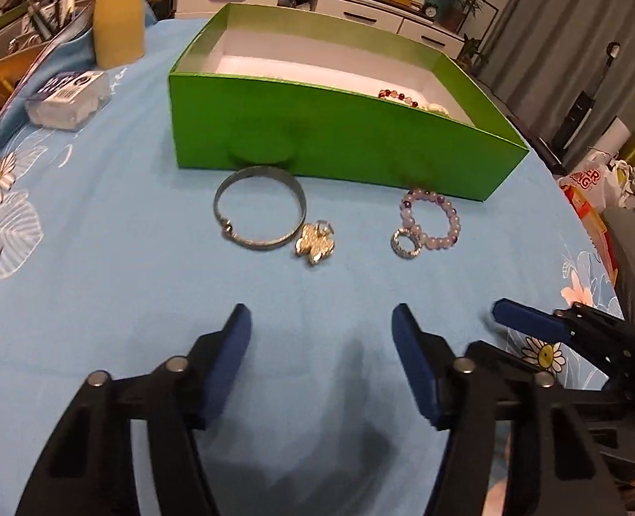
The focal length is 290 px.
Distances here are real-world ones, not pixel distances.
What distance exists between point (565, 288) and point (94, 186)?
433 millimetres

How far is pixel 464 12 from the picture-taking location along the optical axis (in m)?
1.446

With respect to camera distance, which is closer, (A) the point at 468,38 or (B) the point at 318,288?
(B) the point at 318,288

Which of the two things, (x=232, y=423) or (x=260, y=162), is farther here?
(x=260, y=162)

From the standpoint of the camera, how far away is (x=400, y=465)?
0.120 m

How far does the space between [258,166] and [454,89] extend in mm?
257

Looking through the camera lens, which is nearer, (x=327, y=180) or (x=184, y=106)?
(x=184, y=106)

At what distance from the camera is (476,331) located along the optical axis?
0.172 meters

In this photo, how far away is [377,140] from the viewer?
6.90 inches

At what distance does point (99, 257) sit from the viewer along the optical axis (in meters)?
0.132

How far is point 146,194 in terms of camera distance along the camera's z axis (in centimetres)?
16.0

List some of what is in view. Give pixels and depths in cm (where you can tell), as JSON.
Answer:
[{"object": "beaded bracelet", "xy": [399, 95]}, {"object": "clear plastic box", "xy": [67, 99]}, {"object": "silver bangle", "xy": [259, 213]}, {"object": "small silver ring", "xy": [404, 243]}, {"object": "pale purple bead bracelet", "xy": [434, 222]}, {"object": "gold flower brooch", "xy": [315, 245], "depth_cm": 16.2}]

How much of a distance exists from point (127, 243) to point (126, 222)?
0.60 inches

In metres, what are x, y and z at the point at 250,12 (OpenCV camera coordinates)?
(-0.076, -0.266, 0.224)

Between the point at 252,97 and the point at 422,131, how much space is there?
0.360ft

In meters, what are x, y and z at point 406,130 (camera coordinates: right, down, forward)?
(0.058, -0.081, 0.167)

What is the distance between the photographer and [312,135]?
0.168 meters

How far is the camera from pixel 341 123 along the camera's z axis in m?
0.161
